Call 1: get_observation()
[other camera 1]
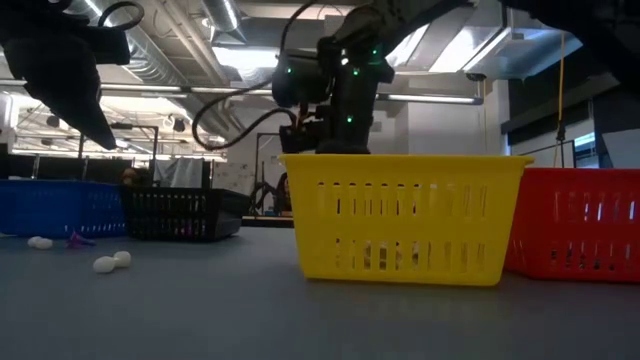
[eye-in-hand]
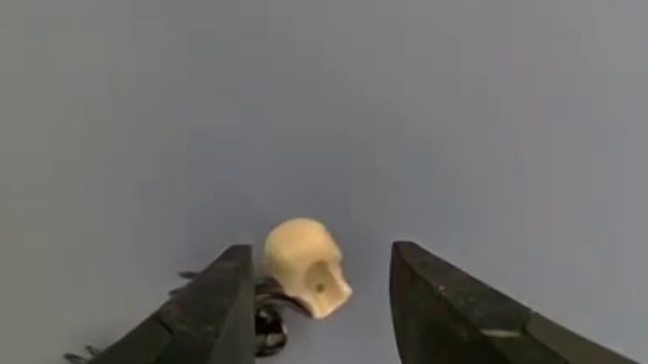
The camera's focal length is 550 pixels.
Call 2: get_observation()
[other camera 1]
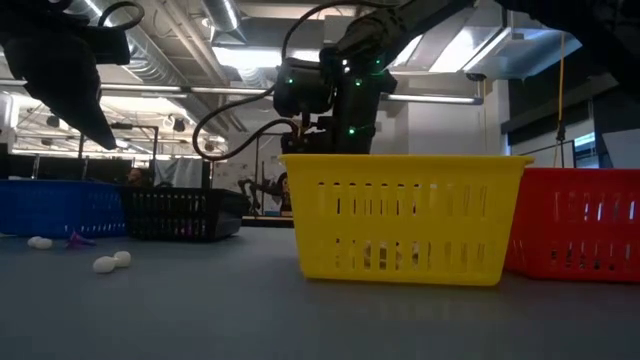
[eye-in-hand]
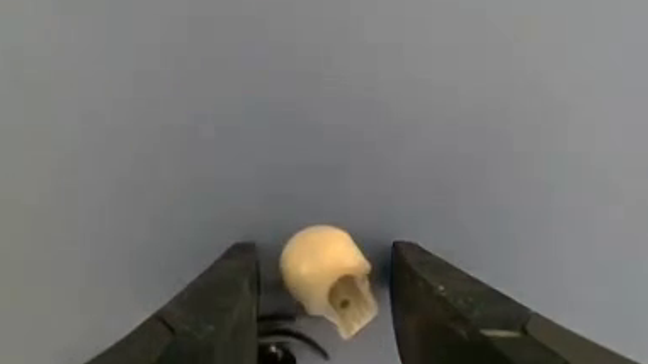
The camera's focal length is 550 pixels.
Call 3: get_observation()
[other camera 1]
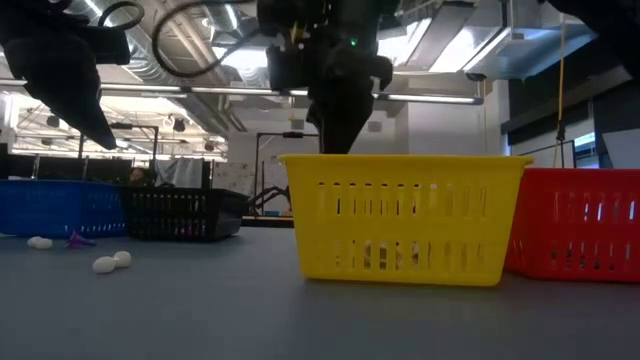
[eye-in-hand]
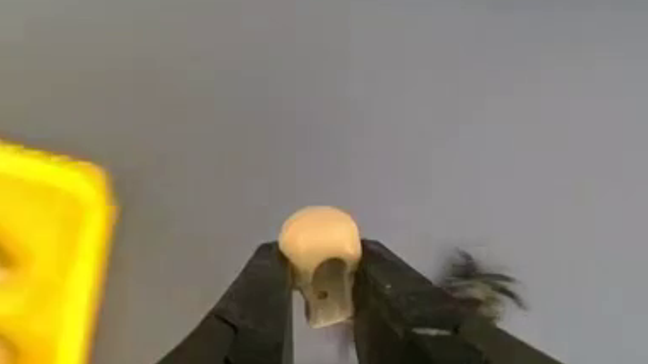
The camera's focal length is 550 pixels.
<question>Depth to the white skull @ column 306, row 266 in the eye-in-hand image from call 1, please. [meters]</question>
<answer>0.118 m</answer>
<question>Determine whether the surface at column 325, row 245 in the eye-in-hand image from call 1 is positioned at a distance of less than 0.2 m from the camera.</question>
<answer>yep</answer>
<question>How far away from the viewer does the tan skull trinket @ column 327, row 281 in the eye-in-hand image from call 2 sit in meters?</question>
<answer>0.101 m</answer>
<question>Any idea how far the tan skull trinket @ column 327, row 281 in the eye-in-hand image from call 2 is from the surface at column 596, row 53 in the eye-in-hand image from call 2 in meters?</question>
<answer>0.071 m</answer>
